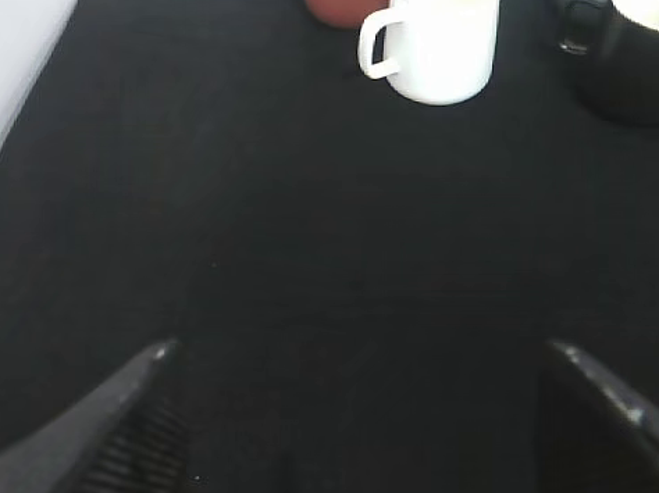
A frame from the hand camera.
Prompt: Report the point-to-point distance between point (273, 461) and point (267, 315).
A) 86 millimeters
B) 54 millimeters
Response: A

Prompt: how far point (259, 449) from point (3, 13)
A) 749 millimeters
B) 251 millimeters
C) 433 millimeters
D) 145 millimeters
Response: C

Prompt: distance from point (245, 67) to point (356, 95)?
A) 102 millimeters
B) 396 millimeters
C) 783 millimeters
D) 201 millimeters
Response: A

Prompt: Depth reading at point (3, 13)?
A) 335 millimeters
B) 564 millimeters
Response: B

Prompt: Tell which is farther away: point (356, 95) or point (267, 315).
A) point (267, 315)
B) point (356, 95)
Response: B

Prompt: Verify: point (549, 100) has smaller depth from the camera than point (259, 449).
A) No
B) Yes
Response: A

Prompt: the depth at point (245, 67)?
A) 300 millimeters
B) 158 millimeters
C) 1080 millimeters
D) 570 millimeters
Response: D

